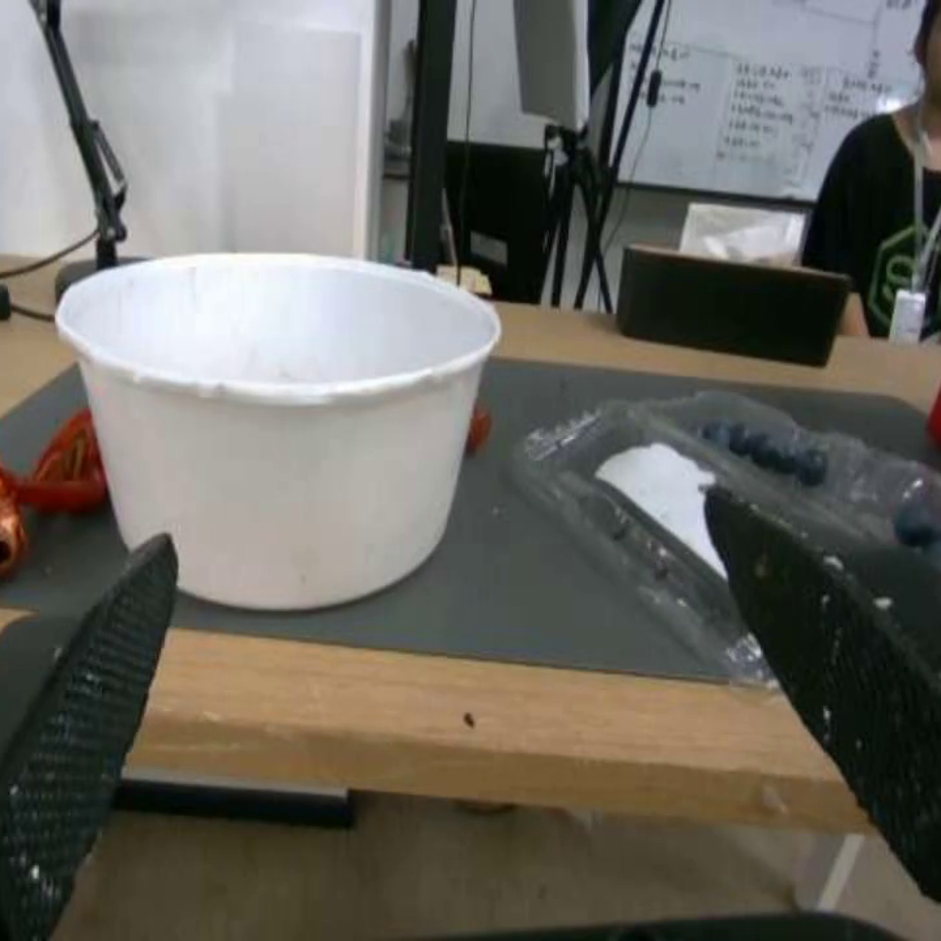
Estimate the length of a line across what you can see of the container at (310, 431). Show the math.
Physical size ≈ 16.8 cm
Opposite edges: (97, 431), (465, 431)
Size in pixels = 465 − 97 = 368 px
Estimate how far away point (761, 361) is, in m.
0.714
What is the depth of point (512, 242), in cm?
260.4
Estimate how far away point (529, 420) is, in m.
0.510
